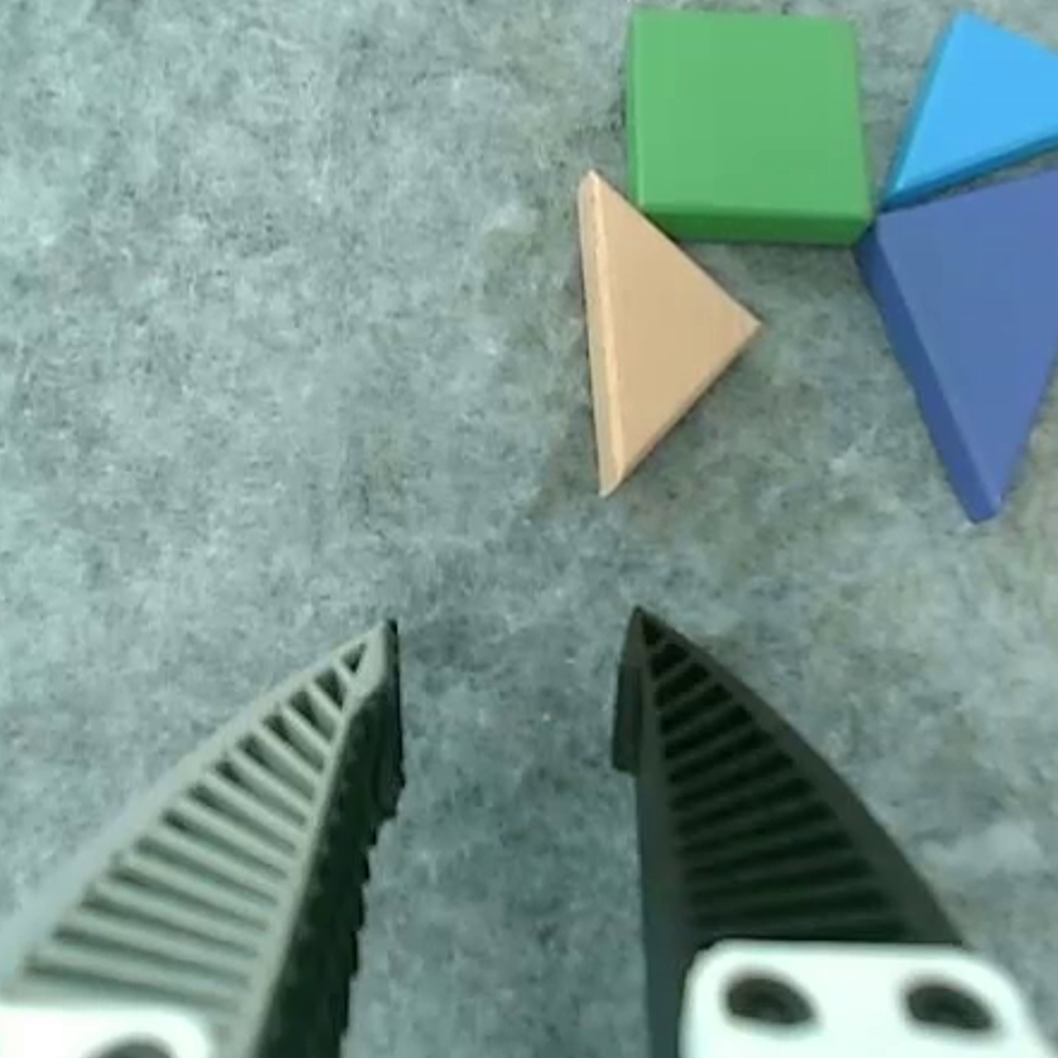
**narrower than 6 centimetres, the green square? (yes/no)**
Yes

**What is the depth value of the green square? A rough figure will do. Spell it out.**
Sixteen centimetres

